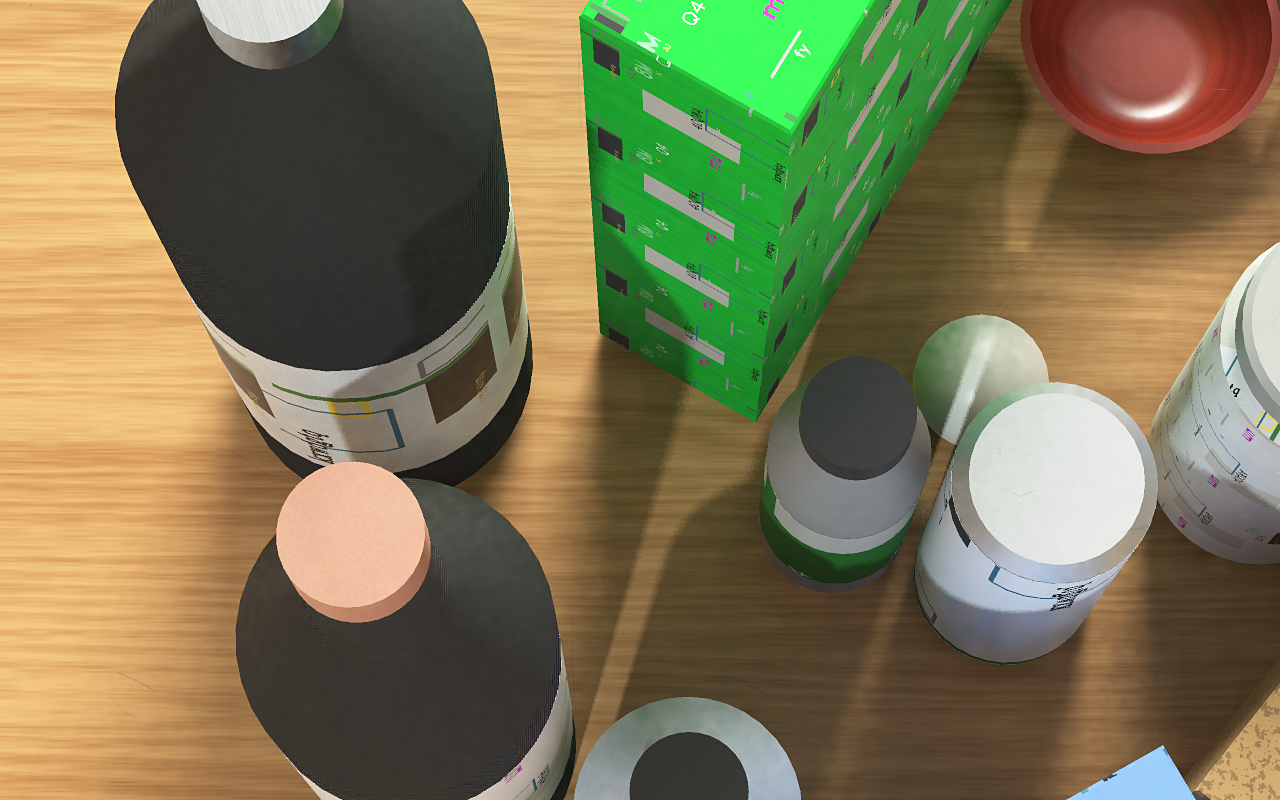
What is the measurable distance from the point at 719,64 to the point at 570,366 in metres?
0.268

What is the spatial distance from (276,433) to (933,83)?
212 millimetres

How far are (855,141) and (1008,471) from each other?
93 mm

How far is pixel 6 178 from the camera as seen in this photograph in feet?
3.207

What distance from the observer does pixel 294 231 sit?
2.341 feet

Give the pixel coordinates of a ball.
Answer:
(972, 370)

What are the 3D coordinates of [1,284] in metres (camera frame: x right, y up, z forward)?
(-0.194, 0.035, 0.969)

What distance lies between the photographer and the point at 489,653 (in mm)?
723

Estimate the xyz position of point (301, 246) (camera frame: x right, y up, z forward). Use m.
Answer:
(-0.076, 0.035, 0.717)

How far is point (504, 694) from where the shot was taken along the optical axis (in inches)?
28.91

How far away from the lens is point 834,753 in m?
0.932

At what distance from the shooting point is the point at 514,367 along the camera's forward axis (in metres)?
0.905

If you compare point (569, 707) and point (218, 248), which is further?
point (569, 707)

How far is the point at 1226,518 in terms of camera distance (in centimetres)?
90.0

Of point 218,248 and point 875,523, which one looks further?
point 875,523

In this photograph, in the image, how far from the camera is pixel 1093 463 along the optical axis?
81.6 cm

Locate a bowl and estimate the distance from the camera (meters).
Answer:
(1152, 66), 0.980 meters

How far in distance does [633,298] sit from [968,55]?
135 millimetres

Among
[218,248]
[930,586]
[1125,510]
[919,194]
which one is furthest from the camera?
[919,194]
